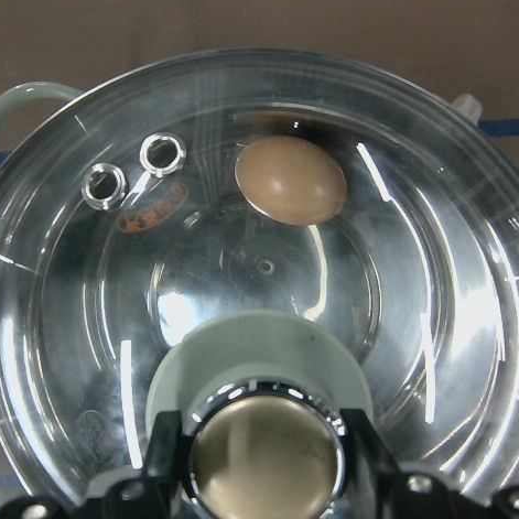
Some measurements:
**Question:** With a gradient filter shading the upper part of the frame, which of the lid or the egg near [289, 177] receives heavier shading?
**Answer:** The egg.

**Question:** If the arm must stay on the far side of the egg near [289, 177] from the lid, which side of the egg near [289, 177] should it be on, left or right?
**Answer:** Right.

**Question:** Suppose the lid was accidentally set down in the egg near [289, 177]'s spot. To return it, should it go right or left in this view?
**Answer:** Left.

**Question:** If y coordinates were measured upward from the bottom edge of the photo, which of the lid or the egg near [289, 177] would have the smaller y?
**Answer:** The lid.

